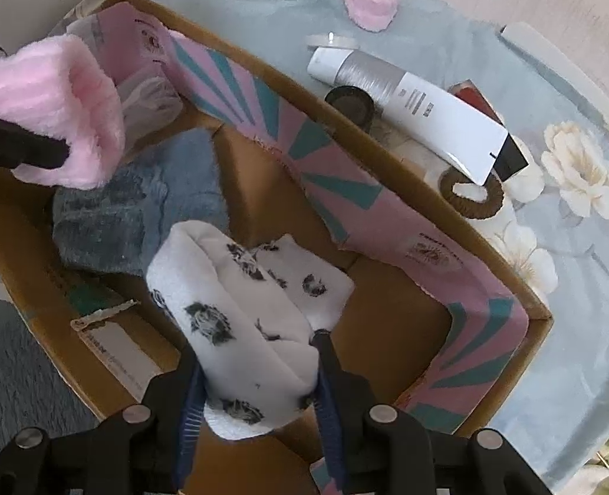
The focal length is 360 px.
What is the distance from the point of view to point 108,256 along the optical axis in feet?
0.72

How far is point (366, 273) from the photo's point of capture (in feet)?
0.76

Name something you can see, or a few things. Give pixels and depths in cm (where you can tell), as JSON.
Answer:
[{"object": "brown hair tie", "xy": [471, 196]}, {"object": "round compact", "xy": [349, 102], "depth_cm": 22.7}, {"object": "white patterned sock", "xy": [244, 340], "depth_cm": 9.6}]

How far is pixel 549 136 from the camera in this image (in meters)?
0.24

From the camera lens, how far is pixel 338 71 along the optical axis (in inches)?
9.49

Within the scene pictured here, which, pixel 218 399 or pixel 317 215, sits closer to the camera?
pixel 218 399

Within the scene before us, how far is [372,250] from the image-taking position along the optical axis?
221 mm

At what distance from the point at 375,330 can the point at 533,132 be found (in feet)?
0.68

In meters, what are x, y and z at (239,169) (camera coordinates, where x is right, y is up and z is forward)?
(-0.044, 0.054, 0.242)

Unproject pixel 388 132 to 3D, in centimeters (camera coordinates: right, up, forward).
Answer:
(6.0, 8.0, 24.2)

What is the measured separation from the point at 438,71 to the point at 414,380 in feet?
0.76

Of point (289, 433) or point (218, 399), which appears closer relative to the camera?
point (218, 399)

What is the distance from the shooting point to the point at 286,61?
25.6 centimetres

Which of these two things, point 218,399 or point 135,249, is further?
point 135,249

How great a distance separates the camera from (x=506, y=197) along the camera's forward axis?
0.23m

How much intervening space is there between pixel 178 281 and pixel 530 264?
0.769 feet

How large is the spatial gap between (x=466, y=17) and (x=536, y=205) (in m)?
0.18

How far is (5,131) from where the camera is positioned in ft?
0.36
